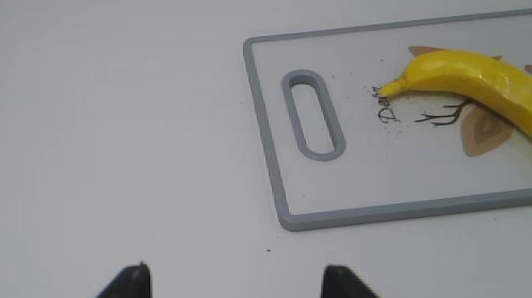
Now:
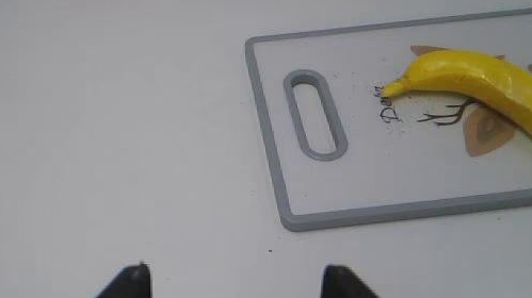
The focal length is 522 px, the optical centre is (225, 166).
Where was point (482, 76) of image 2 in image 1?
[479, 76]
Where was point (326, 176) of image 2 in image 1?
[324, 176]
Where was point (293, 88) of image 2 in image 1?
[291, 89]
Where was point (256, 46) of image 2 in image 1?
[254, 46]
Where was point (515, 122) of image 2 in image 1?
[512, 123]
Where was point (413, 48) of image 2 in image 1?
[411, 48]
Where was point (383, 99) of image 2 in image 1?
[381, 99]
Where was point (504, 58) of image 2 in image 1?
[501, 58]
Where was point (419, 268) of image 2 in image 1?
[417, 268]
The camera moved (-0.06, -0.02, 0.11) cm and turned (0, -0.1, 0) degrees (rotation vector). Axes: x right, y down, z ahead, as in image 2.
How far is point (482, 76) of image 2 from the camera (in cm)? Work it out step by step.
Match in image 1: (479, 76)
Lens distortion: small
With the camera's turn undone = (479, 76) rotated by (0, 0.1, 0) degrees = (480, 76)
Shift in x = 480 - 482 = -2 px, too small to triangulate
Depth by eye: about 43.6 cm
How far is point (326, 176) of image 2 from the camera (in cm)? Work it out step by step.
Match in image 1: (324, 176)
Lens distortion: small
With the camera's turn undone = (324, 176) rotated by (0, 0.1, 0) degrees = (325, 176)
Shift in x = 325 - 326 = -1 px, too small to triangulate
Depth by eye: about 41.3 cm
